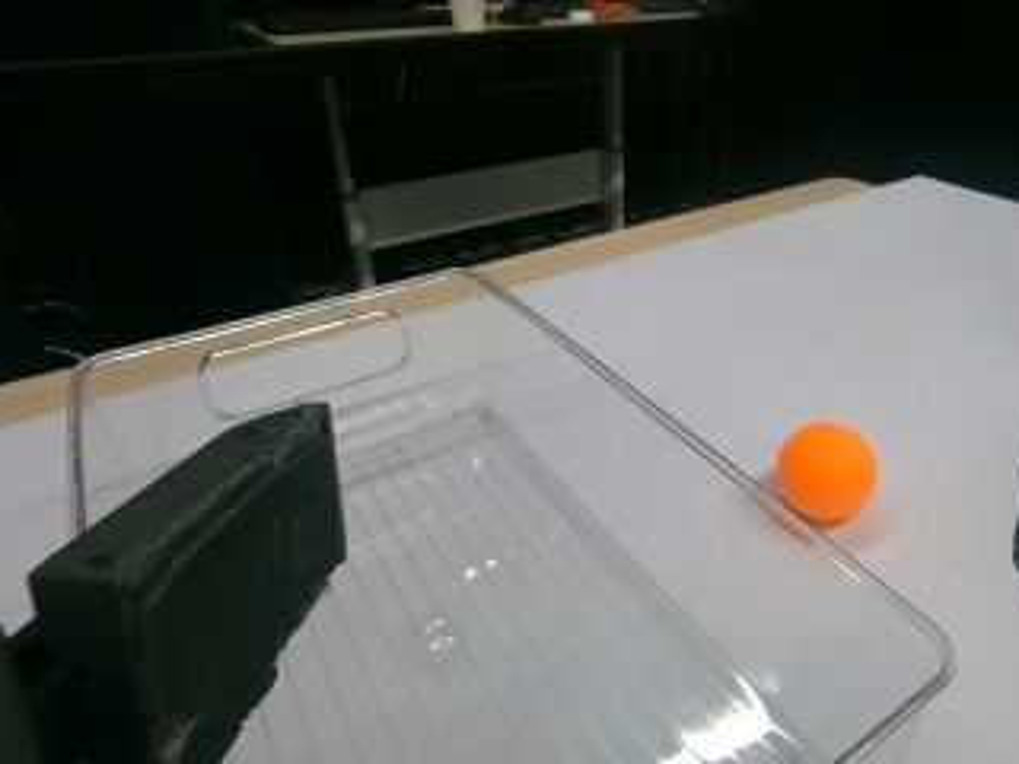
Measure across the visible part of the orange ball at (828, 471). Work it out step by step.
Physical size ≈ 4.1 cm
Endpoints: (791, 434), (865, 508)
Apparent size = √((865 - 791)² + (508 - 434)²) = 105 px
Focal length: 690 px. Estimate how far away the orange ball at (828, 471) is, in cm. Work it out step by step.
Depth = focal length × physical size / apparent size = 690 × 4.1 / 105 = 26.9 cm
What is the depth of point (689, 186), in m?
2.338
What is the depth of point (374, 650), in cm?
23.5
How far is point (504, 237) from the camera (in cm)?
220.6
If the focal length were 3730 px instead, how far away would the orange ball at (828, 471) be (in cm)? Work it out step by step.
Depth = focal length × physical size / apparent size = 3730 × 4.1 / 105 = 145.6 cm
